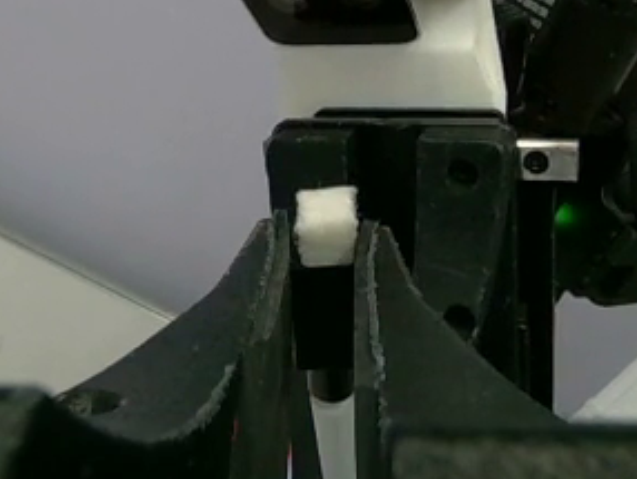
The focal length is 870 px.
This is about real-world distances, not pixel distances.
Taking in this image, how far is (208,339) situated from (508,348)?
5.11 inches

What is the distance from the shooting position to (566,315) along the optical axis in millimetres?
798

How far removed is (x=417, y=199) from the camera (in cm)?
19.5

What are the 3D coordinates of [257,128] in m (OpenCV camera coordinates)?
(-0.055, -0.102, 0.797)

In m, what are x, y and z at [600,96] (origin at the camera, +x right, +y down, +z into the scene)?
(0.089, -0.045, 0.267)

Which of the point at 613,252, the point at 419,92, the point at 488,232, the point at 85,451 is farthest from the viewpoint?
the point at 613,252

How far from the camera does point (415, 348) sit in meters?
0.094

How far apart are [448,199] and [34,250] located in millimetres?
701

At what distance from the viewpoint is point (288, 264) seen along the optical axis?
125 millimetres

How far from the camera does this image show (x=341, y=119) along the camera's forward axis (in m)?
0.216

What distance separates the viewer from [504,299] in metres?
0.207

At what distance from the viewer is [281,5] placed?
0.204 m

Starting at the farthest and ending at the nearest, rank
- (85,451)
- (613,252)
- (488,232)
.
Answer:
(613,252)
(488,232)
(85,451)

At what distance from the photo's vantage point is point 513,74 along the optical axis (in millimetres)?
267

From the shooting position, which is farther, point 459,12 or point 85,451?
point 459,12

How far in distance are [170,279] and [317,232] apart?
75.3cm

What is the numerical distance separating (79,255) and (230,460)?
86.0 cm

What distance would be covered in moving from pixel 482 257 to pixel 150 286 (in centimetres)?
72.7

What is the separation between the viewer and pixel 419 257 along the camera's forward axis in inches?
7.68

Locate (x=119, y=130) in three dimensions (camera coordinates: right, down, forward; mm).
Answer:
(-187, -104, 828)

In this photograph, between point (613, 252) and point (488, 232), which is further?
point (613, 252)

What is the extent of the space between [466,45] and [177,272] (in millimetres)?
696
